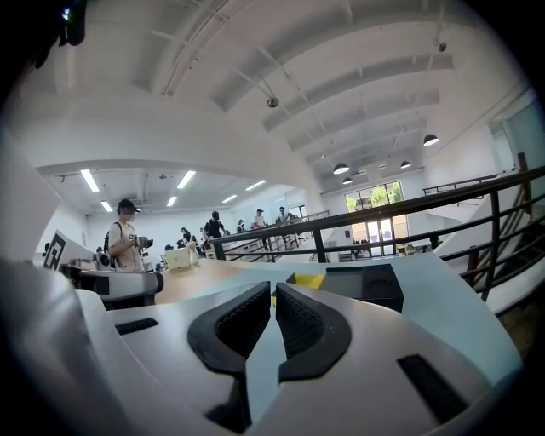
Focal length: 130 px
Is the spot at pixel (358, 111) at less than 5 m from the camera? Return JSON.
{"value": true}
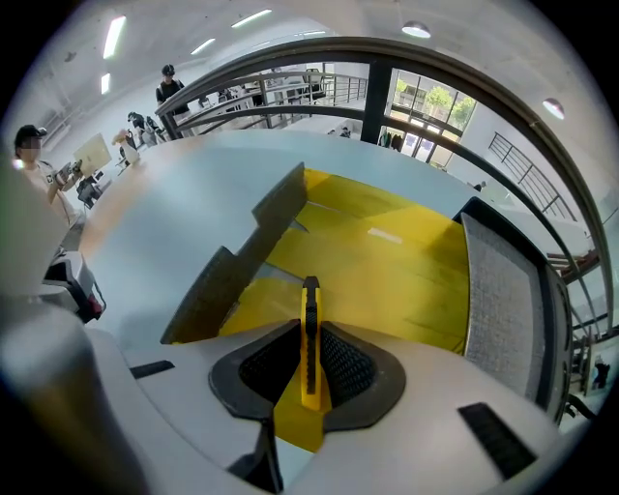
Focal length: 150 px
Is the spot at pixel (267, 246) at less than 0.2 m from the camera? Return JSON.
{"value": true}
